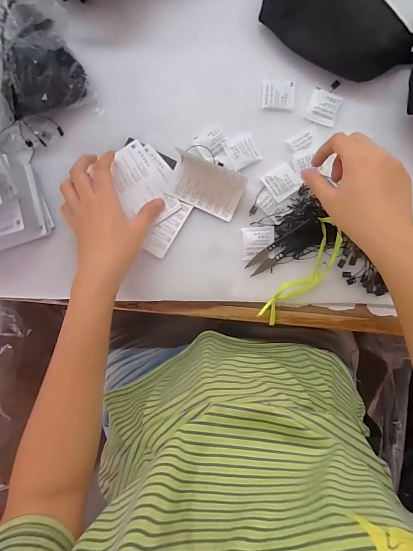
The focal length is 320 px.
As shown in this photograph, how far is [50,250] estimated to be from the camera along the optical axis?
425mm

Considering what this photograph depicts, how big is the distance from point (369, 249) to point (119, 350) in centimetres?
37.6

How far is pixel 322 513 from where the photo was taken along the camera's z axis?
220 millimetres

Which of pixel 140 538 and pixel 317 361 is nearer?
pixel 140 538

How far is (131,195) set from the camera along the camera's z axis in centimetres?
40.9

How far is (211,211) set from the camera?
40.3cm

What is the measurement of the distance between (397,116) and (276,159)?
154mm

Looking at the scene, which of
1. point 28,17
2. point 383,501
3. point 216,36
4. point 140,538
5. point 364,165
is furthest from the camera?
point 216,36

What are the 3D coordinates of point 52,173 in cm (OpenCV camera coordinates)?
(-19.7, -13.2, 42.4)

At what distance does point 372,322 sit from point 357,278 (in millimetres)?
56

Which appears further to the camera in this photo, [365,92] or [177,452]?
[365,92]

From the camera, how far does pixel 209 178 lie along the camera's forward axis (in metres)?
0.402

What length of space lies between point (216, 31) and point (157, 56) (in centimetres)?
8.2

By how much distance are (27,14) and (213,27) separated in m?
0.214

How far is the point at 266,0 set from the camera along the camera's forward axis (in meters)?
0.396

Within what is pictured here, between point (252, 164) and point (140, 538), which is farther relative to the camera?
point (252, 164)

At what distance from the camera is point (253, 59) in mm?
409

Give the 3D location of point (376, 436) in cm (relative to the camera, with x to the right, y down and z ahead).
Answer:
(21.3, 20.2, 39.2)

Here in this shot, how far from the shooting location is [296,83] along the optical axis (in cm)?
40.4

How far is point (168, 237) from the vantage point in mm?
403

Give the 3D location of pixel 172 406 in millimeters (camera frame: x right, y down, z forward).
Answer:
(-36, 140, 344)

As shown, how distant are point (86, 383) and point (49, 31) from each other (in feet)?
1.287

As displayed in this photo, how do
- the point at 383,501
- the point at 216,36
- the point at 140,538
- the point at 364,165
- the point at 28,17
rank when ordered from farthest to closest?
1. the point at 216,36
2. the point at 28,17
3. the point at 364,165
4. the point at 383,501
5. the point at 140,538
